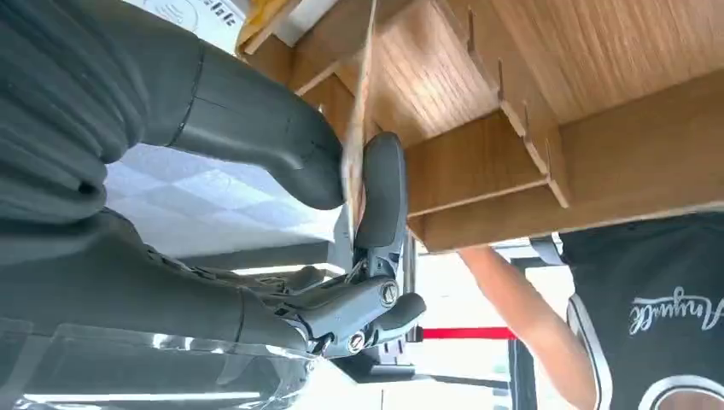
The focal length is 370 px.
How far is the spot at (548, 96) from me, looking through this camera?
~20.2 cm.

Depth to the spot at (568, 52), please.
~18.2 cm.

Of the spot at (586, 114) and the spot at (132, 196), is the latter farther from the camera?
Yes.

I need to know: is the spot at (562, 34) nearer the camera than the spot at (166, 211) is?
Yes.

Find the depth of the spot at (193, 217).
~315.6 cm.

